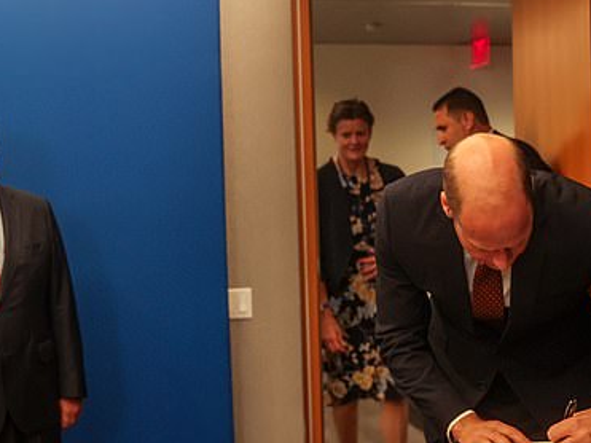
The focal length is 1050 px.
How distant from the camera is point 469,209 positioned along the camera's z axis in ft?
6.27

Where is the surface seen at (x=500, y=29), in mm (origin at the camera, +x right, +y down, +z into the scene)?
(1429, -1336, 7252)

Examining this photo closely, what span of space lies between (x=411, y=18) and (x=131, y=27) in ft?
12.4

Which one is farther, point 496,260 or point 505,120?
point 505,120

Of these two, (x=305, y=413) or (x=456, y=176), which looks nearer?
(x=456, y=176)

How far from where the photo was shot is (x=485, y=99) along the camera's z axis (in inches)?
314

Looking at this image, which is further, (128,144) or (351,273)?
(351,273)

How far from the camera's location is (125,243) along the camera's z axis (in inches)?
136

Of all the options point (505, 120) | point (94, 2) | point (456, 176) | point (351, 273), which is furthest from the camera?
point (505, 120)

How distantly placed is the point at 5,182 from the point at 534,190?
1.85m

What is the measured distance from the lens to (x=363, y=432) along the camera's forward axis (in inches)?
226

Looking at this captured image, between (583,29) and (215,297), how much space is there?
5.44ft

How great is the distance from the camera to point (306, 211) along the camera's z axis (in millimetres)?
4018

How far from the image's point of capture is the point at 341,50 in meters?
8.04

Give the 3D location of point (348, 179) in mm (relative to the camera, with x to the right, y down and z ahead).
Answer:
(219, -175, 4351)

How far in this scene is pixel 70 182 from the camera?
3407 millimetres

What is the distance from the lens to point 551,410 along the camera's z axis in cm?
223

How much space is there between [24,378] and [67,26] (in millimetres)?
1137

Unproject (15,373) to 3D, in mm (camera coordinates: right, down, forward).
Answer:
(-780, 425, 2968)

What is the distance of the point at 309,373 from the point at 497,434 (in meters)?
2.03

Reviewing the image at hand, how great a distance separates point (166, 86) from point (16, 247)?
0.78m

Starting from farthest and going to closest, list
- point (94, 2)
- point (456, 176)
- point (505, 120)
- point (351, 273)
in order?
1. point (505, 120)
2. point (351, 273)
3. point (94, 2)
4. point (456, 176)

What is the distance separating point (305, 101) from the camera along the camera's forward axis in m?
3.98
